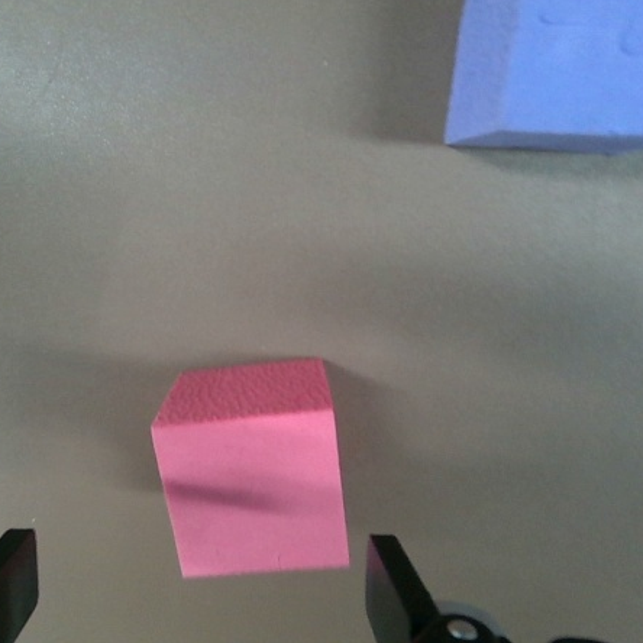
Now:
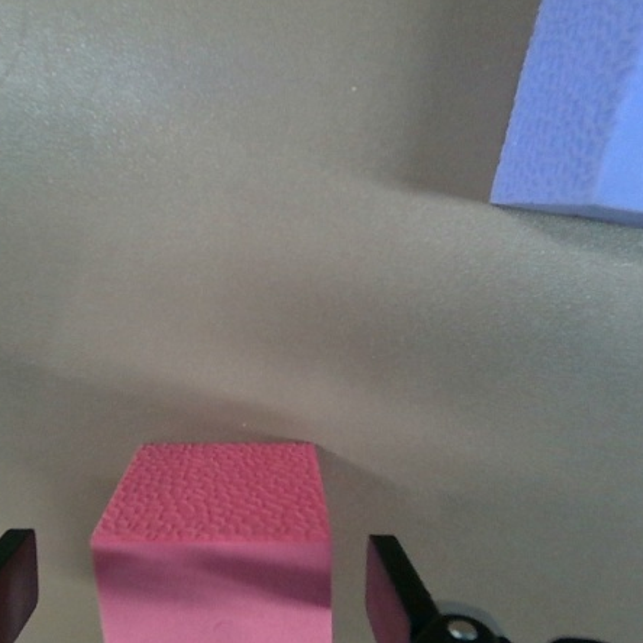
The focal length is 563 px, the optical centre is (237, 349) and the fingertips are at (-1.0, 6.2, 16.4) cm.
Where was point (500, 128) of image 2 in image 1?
[446, 82]
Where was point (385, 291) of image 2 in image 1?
[367, 225]
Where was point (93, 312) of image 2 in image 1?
[133, 266]
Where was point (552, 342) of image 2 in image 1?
[509, 255]
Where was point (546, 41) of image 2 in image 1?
[472, 9]
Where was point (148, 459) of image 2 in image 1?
[188, 379]
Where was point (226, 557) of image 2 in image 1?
[254, 429]
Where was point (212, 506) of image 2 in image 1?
[241, 401]
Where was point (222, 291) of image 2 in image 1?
[235, 239]
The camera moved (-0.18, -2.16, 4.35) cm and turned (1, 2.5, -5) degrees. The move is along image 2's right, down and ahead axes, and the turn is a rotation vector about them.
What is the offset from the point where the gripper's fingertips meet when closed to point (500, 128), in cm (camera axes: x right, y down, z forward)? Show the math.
Same point in image 1: (446, 82)
Lens distortion: small
With the camera's turn undone = (446, 82) rotated by (-1, -2.5, 5) degrees = (438, 116)
Disparity in x = 438 - 500 = -62 px
Pixels from centre = 438 - 237 = 201 px
Depth = (focal length * move right - pixels from centre * move ahead) / disparity = (563 * (-0.18) - 201 * 4.35) / (-62) = (-101.34 - 874.35) / (-62) = -975.69 / (-62) = 15.7 cm
Right of the camera = (x - centre x) * depth / focal length = (500 - 237) * 15.7 / 563 = 7.3 cm
Down from the camera = (y - centre y) * depth / focal length = (128 - 349) * 15.7 / 563 = -6.2 cm
Offset = (right, down, depth) - fingertips = (7.3, -6.2, 15.7) - (-1.0, 6.2, 16.4) = (8.3, -12.4, -0.7) cm
Is that point where the fingertips would close? no
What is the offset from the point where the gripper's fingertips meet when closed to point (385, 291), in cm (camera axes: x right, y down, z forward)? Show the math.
Same point in image 1: (367, 225)
Lens distortion: small
With the camera's turn undone = (367, 225) rotated by (-1, -2.5, 5) degrees = (351, 247)
Disparity in y = 247 - 291 = -44 px
Pixels from centre = 247 - 349 = -102 px
Depth = (focal length * move down - pixels from centre * move ahead) / disparity = (563 * (-2.16) - (-102) * 4.35) / (-44) = (-1216.08 - (-443.7)) / (-44) = -772.38 / (-44) = 17.6 cm
Right of the camera = (x - centre x) * depth / focal length = (385 - 237) * 17.6 / 563 = 4.6 cm
Down from the camera = (y - centre y) * depth / focal length = (291 - 349) * 17.6 / 563 = -1.8 cm
Offset = (right, down, depth) - fingertips = (4.6, -1.8, 17.6) - (-1.0, 6.2, 16.4) = (5.6, -8.0, 1.2) cm
Is that point where the fingertips would close? no
